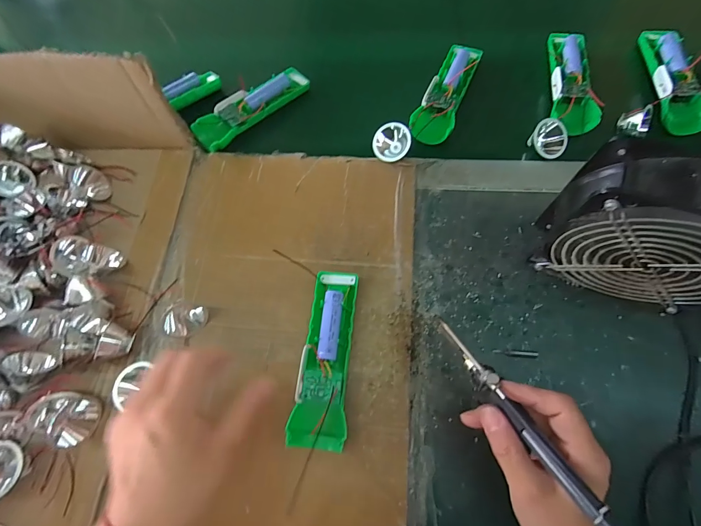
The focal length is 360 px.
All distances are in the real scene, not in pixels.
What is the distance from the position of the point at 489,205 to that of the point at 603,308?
148mm

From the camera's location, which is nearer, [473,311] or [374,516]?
[374,516]

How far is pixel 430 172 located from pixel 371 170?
6.7cm

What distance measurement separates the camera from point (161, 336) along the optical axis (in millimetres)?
363

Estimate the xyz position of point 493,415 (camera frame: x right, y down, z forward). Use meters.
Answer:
(0.106, 0.112, 0.264)

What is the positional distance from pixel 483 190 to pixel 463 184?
2.3 cm

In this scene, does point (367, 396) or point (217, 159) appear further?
point (217, 159)

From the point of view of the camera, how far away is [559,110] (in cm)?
39.2

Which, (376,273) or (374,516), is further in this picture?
(376,273)

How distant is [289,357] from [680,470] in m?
0.35

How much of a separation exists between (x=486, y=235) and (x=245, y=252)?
0.26m

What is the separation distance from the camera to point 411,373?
0.34 m

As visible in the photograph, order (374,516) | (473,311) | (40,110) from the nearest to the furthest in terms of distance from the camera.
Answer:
(374,516), (473,311), (40,110)

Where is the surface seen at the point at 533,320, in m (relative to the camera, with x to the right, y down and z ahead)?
(0.180, 0.057, 0.351)

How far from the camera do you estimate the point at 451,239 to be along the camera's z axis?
0.39 m

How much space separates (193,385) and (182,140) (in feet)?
0.98

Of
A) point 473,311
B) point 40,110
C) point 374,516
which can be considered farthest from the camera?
point 40,110

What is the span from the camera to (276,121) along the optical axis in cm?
73.4

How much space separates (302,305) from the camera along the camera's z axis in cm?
37.0

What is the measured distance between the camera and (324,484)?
0.31 metres

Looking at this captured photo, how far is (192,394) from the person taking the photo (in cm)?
24.1

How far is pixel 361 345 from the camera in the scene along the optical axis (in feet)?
1.16

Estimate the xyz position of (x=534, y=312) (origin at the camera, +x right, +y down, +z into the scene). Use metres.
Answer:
(0.181, 0.049, 0.353)
